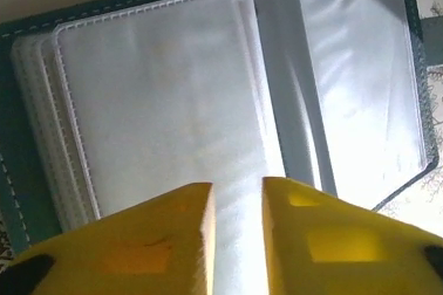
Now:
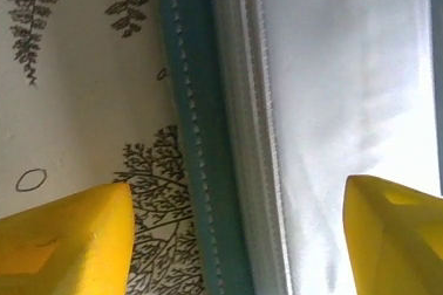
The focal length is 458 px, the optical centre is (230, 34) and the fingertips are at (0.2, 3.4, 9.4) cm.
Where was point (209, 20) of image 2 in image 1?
[15, 96]
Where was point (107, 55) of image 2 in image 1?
out of view
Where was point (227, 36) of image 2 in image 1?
[36, 110]
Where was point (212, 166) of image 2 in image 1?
[39, 237]
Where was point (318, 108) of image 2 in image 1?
[145, 165]
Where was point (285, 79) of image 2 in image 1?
[103, 144]
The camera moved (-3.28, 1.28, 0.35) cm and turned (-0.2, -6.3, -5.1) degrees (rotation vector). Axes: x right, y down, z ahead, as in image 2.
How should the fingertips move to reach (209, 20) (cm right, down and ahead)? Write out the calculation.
Match in image 1: (15, 96)
Lens distortion: small
With the camera's turn undone = (15, 96) rotated by (0.2, 6.3, 5.1) degrees = (69, 75)
Parallax in x = 69 − 209 = -140 px
Pixels from centre = 69 − 230 = -161 px
Depth = (focal length × move right − pixels from centre × move ahead) ÷ parallax = (458 × (-3.28) − (-161) × 0.35) ÷ (-140) = (-1502.24 − (-56.35)) ÷ (-140) = -1445.89 ÷ (-140) = 10.3 cm
Right of the camera = (x − centre x) × depth ÷ focal length = (209 − 230) × 10.3 ÷ 458 = -0.5 cm
Down from the camera = (y − centre y) × depth ÷ focal length = (20 − 34) × 10.3 ÷ 458 = -0.3 cm
From the fingertips = (right, down, depth) − fingertips = (-0.5, -0.3, 10.3) − (0.2, 3.4, 9.4) = (-0.7, -3.7, 0.9) cm
Between the fingers? no
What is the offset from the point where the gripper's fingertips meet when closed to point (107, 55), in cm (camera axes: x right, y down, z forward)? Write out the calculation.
Match in image 1: out of view, so can't triangulate
Estimated depth ≈ 10.2 cm
Right of the camera = (x − centre x) × depth ÷ focal length = (107 − 230) × 10.2 ÷ 458 = -2.7 cm
Down from the camera = (y − centre y) × depth ÷ focal length = (55 − 34) × 10.2 ÷ 458 = 0.5 cm
From the fingertips = (right, down, depth) − fingertips = (-2.7, 0.5, 10.2) − (0.2, 3.4, 9.4) = (-2.9, -2.9, 0.8) cm
Between the fingers? no
